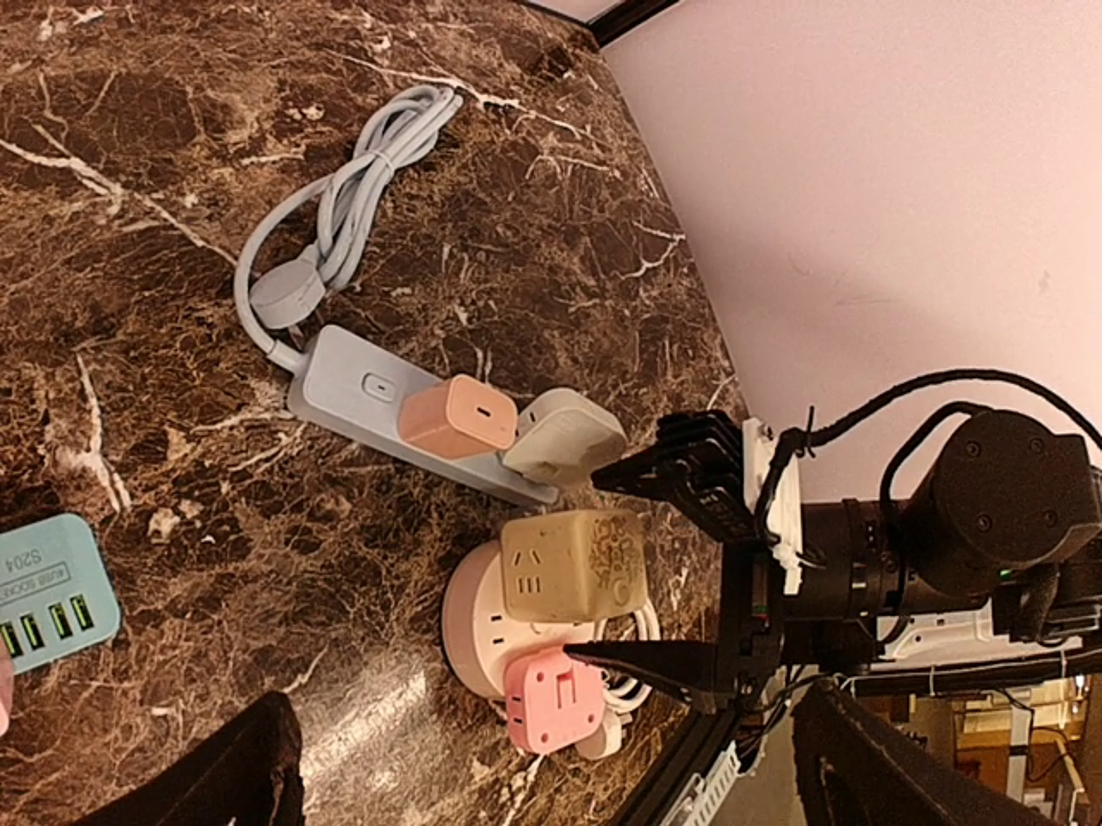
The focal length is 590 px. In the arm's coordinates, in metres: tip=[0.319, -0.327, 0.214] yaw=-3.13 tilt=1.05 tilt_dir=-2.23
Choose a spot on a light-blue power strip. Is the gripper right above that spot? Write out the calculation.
Light-blue power strip: at (59, 606)
Where the gripper would land: (217, 642)
Error right in the image ~ -0.074 m
Error up in the image ~ 0.009 m
Image right, in the arm's axes = (cos(yaw), sin(yaw)) = (cos(-3.13), sin(-3.13)) = (-1.000, -0.012)
Image up, in the arm's axes = (-sin(yaw), cos(yaw)) = (0.012, -1.000)
Move = error right * image right + error up * image up = -0.074 * (-1.000, -0.012) + 0.009 * (0.012, -1.000) = (0.074, -0.008) m
Target = tip + move = (0.319, -0.327) + (0.074, -0.008) = (0.393, -0.335) m
Distance to move = sqrt(0.074**2 + (-0.008)**2) = 0.074 m
Lined up (within 0.02 m)? 0.074 >= 0.02, so no
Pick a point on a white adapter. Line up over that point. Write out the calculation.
White adapter: at (569, 437)
Where the gripper would land: (217, 642)
Error right in the image ~ 0.156 m
Error up in the image ~ 0.113 m
Image right, in the arm's axes = (cos(yaw), sin(yaw)) = (cos(-3.13), sin(-3.13)) = (-1.000, -0.012)
Image up, in the arm's axes = (-sin(yaw), cos(yaw)) = (0.012, -1.000)
Move = error right * image right + error up * image up = 0.156 * (-1.000, -0.012) + 0.113 * (0.012, -1.000) = (-0.155, -0.115) m
Target = tip + move = (0.319, -0.327) + (-0.155, -0.115) = (0.164, -0.442) m
Distance to move = sqrt((-0.155)**2 + (-0.115)**2) = 0.193 m
Lined up before the move (within 0.02 m)? 0.193 >= 0.02, so no
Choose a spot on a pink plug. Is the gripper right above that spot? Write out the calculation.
Pink plug: at (553, 692)
Where the gripper would land: (217, 642)
Error right in the image ~ 0.168 m
Error up in the image ~ -0.025 m
Image right, in the arm's axes = (cos(yaw), sin(yaw)) = (cos(-3.13), sin(-3.13)) = (-1.000, -0.012)
Image up, in the arm's axes = (-sin(yaw), cos(yaw)) = (0.012, -1.000)
Move = error right * image right + error up * image up = 0.168 * (-1.000, -0.012) + (-0.025) * (0.012, -1.000) = (-0.168, 0.023) m
Target = tip + move = (0.319, -0.327) + (-0.168, 0.023) = (0.151, -0.304) m
Distance to move = sqrt((-0.168)**2 + 0.023**2) = 0.170 m
Lined up (within 0.02 m)? 0.170 >= 0.02, so no
